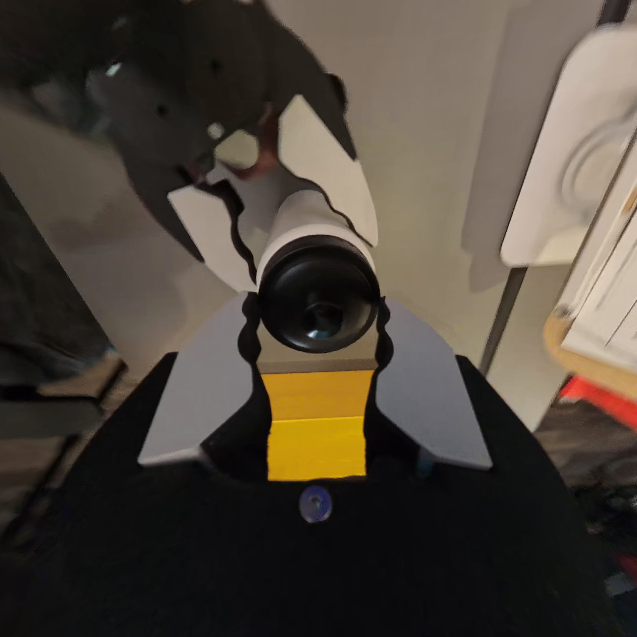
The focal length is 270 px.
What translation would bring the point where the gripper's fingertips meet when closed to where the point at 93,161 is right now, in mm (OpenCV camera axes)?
(-226, -148, 126)

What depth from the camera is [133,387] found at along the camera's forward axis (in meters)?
1.33

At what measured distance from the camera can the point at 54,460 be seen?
22.74 inches

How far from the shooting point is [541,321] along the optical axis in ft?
1.40

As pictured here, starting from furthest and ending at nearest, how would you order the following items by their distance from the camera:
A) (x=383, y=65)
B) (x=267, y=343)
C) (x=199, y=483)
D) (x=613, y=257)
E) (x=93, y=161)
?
(x=267, y=343) > (x=93, y=161) > (x=383, y=65) > (x=613, y=257) > (x=199, y=483)

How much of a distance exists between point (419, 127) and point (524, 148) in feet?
0.40

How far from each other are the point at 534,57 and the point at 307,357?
42.0 cm

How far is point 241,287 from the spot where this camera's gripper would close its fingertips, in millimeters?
62

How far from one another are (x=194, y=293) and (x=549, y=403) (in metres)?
0.69

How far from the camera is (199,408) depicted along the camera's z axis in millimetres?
70

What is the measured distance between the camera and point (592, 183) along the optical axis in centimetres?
30.5

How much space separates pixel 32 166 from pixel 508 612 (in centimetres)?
43.5

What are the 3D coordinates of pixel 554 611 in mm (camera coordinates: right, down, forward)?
(34, 42, 38)

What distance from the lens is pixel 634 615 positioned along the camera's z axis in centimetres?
160.5

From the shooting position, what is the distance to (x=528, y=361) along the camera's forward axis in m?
0.47

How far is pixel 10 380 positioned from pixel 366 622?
1.964ft

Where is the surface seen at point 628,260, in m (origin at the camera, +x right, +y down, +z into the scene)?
(0.248, -0.047, 0.214)

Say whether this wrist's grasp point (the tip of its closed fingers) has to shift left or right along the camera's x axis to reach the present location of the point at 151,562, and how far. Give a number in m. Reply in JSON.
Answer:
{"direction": "left", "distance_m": 0.026}

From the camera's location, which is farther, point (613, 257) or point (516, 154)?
point (516, 154)

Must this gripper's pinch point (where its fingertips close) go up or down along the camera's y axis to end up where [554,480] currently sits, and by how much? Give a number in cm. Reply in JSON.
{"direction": "down", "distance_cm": 4.5}

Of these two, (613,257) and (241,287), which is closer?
(241,287)

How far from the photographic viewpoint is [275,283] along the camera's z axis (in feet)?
0.42

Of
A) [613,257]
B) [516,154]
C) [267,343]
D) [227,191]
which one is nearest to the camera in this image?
[227,191]

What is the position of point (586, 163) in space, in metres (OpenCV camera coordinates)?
(0.293, -0.170, 0.292)

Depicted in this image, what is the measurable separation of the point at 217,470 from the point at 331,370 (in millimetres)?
394

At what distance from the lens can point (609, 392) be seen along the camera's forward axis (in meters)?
1.38

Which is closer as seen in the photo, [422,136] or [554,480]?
[554,480]
